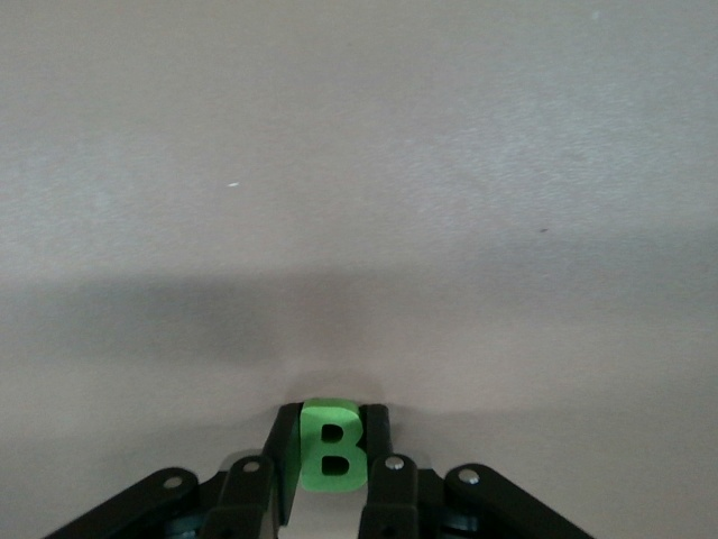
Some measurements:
If you stretched a string from pixel (668, 307) straight to pixel (389, 455), how long would it be, in centimetres? A rough figure will do.
Answer: Close to 11 centimeters.
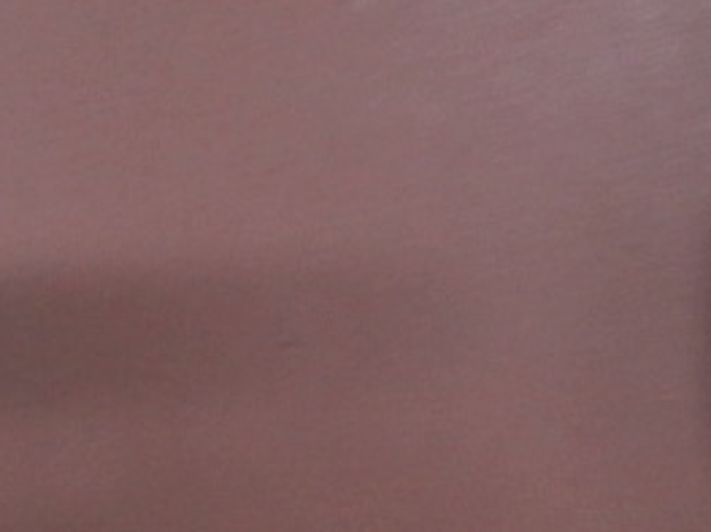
If you stretched a string from pixel (247, 476) straight to pixel (623, 419), how long would it be, in centimetres? A rough figure will do.
Answer: Close to 8 centimeters.
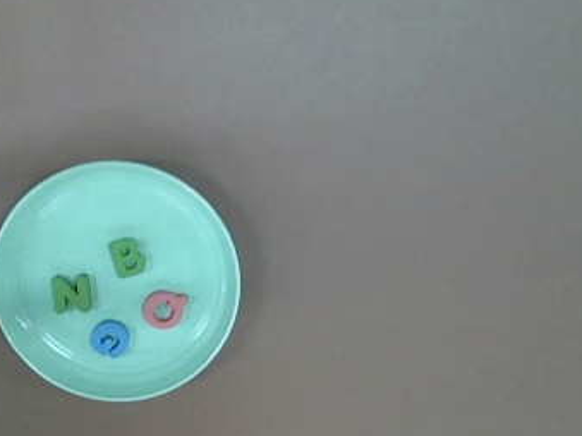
If you stretched a string from pixel (503, 103) straight to pixel (72, 369), how long would it be, in centimetres? A rough figure will do.
Answer: Close to 41 centimeters.
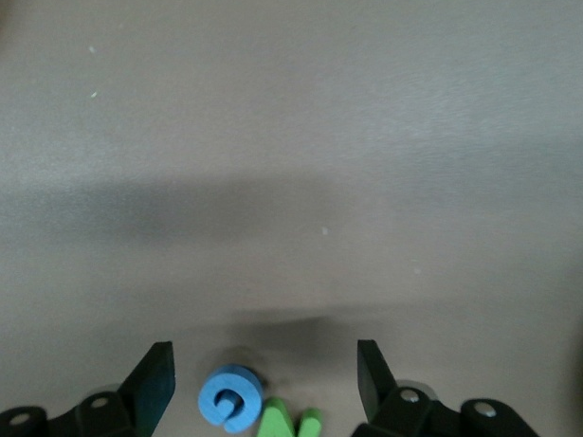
If you stretched a string from pixel (525, 414) straight to pixel (256, 368), how long would it be, in centimetres? A rough figure will do.
Answer: Close to 14 centimeters.
